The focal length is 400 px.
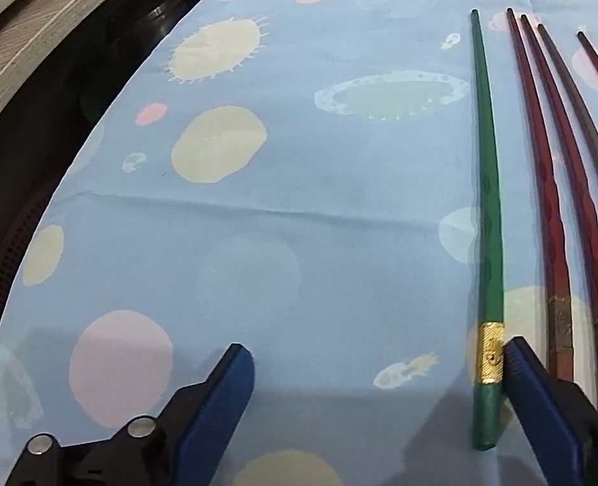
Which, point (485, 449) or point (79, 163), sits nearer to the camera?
point (485, 449)

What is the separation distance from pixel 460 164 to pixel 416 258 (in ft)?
0.154

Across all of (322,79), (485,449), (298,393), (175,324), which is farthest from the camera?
(322,79)

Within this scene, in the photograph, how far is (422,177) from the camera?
5.81 inches

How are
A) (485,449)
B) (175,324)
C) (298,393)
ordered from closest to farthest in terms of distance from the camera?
(485,449) < (298,393) < (175,324)

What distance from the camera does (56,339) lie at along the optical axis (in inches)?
5.79

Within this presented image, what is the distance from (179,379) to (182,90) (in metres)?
0.159

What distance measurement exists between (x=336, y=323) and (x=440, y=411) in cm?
4.4

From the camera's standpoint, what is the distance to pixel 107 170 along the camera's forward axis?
19.0 centimetres

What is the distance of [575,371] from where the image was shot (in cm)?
10.0

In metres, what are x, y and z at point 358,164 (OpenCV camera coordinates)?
(0.024, -0.032, 0.157)

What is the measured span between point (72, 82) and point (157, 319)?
1.859 feet

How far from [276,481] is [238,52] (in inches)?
8.73

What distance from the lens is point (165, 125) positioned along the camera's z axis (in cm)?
19.7

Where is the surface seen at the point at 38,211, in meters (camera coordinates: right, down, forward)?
(-0.383, -0.042, 0.482)

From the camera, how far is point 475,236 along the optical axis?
131mm

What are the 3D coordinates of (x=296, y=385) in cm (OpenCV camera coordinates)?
(-0.2, 4.5, 12.0)

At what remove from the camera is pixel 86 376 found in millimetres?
135

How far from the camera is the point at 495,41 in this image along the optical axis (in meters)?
0.184

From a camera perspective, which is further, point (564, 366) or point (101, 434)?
point (101, 434)

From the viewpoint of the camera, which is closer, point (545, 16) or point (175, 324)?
point (175, 324)

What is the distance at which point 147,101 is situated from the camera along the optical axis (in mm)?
214

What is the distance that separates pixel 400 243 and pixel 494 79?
0.353ft
